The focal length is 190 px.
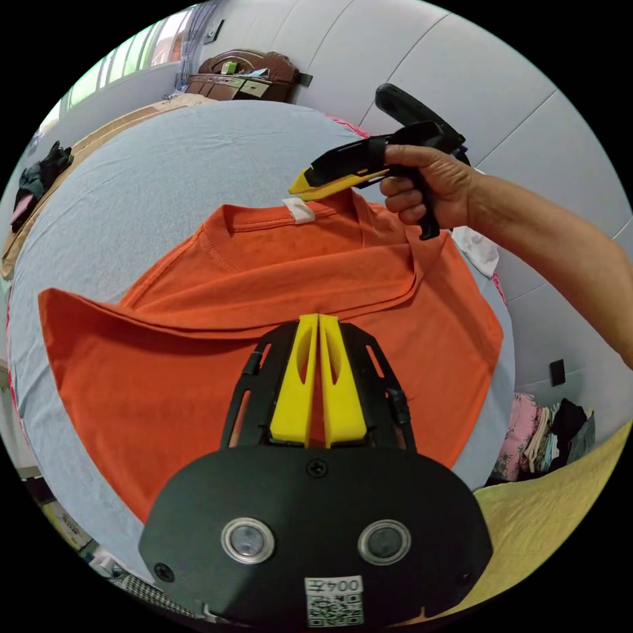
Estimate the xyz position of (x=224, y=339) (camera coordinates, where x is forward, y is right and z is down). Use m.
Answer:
(0.179, -0.094, 0.023)

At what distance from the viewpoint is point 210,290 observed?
19.0cm

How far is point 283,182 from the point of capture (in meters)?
0.305

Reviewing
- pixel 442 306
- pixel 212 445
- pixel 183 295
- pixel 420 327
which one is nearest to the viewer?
pixel 212 445

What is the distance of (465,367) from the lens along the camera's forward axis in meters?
0.296

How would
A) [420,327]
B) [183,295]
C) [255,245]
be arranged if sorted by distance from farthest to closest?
[420,327] → [255,245] → [183,295]

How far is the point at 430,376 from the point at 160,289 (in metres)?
0.384

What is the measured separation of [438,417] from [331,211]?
383 mm

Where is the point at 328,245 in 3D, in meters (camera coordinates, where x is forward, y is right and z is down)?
(0.273, 0.017, -0.106)

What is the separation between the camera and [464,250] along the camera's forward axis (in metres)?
0.494

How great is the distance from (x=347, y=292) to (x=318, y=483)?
0.229 meters

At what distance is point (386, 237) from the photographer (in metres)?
0.332

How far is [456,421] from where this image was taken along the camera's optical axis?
0.807ft

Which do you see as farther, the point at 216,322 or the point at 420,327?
the point at 420,327

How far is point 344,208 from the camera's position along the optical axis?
31.2cm

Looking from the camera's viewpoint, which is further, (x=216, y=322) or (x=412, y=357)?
(x=412, y=357)

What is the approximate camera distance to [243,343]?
7.29 inches

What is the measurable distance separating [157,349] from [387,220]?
43.8 cm

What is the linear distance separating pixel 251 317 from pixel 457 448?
395 mm

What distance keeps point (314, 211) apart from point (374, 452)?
1.045 ft

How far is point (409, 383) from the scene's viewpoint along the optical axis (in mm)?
237

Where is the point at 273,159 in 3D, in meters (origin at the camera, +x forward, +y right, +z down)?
(0.328, -0.096, -0.347)

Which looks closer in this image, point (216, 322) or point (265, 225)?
point (216, 322)
